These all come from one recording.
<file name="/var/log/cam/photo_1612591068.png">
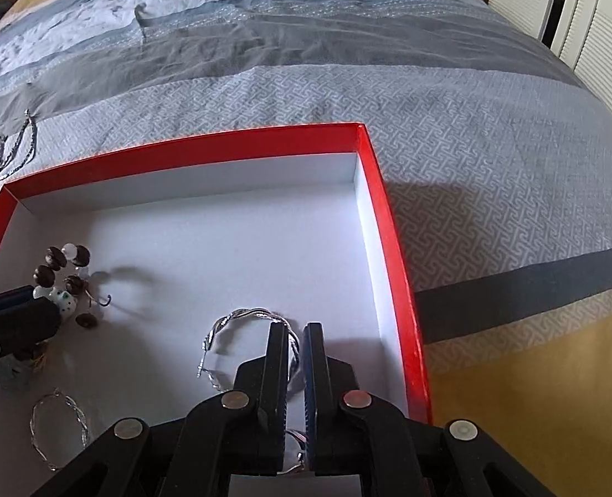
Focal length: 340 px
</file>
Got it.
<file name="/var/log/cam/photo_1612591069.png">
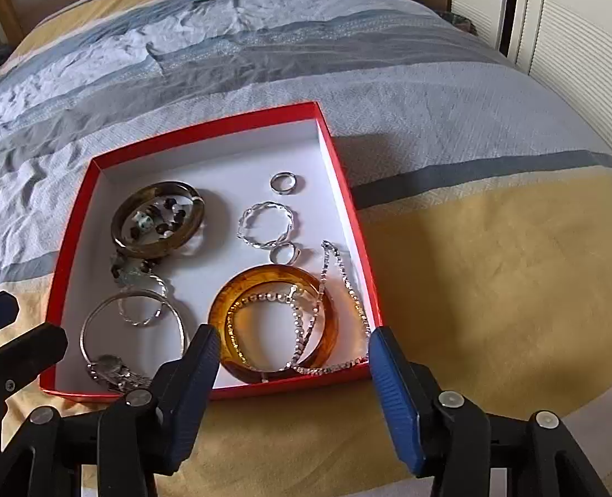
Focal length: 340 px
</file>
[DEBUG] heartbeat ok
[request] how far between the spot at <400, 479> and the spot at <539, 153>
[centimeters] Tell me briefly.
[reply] Approximately 28.9 cm.
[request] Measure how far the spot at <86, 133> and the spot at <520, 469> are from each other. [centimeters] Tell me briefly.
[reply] About 49.4 cm.
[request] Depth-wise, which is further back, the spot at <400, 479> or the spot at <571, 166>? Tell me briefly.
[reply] Farther: the spot at <571, 166>
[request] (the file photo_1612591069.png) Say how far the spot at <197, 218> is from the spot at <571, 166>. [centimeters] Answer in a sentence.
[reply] That's roughly 33.4 cm.
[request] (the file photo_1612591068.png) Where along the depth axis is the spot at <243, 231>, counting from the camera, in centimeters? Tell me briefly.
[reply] Approximately 15.7 cm.
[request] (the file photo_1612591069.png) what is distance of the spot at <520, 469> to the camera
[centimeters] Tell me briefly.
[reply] Looks like 5.8 cm.
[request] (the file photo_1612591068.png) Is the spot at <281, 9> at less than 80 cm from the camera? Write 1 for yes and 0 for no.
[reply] 1
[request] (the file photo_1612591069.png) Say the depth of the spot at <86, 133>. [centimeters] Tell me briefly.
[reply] Depth: 35.8 cm.
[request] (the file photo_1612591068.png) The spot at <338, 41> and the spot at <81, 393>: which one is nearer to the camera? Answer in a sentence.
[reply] I'd say the spot at <81, 393>.
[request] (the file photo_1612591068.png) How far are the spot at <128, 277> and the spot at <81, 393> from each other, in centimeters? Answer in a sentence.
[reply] It's about 6.0 cm.
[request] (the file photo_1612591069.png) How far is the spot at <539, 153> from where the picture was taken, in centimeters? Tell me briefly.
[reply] Depth: 25.5 cm.
